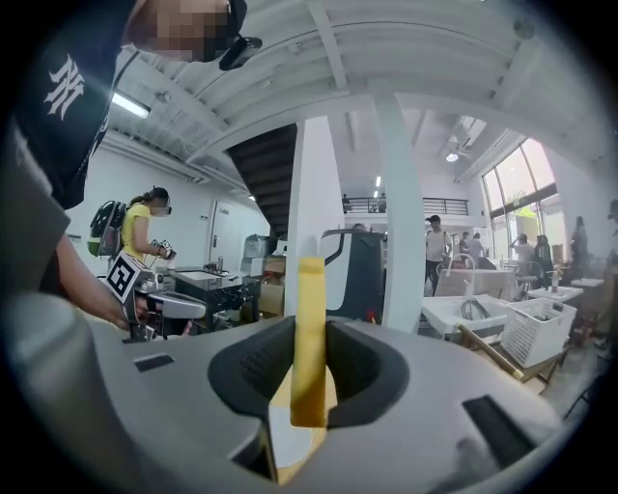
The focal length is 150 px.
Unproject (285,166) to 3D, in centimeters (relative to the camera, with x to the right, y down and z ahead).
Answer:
(-38.9, -124.8, 219.8)

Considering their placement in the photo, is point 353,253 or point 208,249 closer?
point 353,253

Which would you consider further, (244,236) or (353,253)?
(244,236)

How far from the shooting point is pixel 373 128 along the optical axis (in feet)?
12.552

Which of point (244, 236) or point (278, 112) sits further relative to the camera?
point (244, 236)

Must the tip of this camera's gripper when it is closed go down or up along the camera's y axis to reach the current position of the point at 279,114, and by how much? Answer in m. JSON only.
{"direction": "up", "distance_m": 1.500}

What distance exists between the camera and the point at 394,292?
78.4 cm

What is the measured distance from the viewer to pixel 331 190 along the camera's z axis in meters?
2.677

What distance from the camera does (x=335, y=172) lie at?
3.123 meters

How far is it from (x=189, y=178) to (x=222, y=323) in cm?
306.2

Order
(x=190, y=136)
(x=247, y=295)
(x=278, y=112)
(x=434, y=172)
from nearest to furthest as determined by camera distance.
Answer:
1. (x=247, y=295)
2. (x=278, y=112)
3. (x=190, y=136)
4. (x=434, y=172)

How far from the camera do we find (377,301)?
3.921ft

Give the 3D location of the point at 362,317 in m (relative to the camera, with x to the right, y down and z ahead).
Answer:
(0.485, 0.683, 1.191)

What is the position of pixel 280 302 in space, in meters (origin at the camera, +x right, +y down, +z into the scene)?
(-0.260, 0.542, 1.250)

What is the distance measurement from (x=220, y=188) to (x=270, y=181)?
183.2cm

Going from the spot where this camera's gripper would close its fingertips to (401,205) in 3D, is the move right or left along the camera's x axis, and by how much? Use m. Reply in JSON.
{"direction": "right", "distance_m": 0.583}

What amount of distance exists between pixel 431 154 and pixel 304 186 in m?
5.916

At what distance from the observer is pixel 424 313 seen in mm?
684

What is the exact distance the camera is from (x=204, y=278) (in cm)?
102.7

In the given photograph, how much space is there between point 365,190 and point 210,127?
728.9cm

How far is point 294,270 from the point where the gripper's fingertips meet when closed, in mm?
1177

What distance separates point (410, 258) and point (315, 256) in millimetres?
1135

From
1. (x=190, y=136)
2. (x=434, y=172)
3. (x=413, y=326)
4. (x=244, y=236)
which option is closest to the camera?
(x=413, y=326)

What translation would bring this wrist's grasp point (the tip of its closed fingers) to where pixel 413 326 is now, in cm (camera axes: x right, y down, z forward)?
(66.1, 47.2, 61.2)

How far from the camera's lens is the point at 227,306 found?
0.808 metres

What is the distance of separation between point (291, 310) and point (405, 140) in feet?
5.446

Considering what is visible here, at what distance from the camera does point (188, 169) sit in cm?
214.2
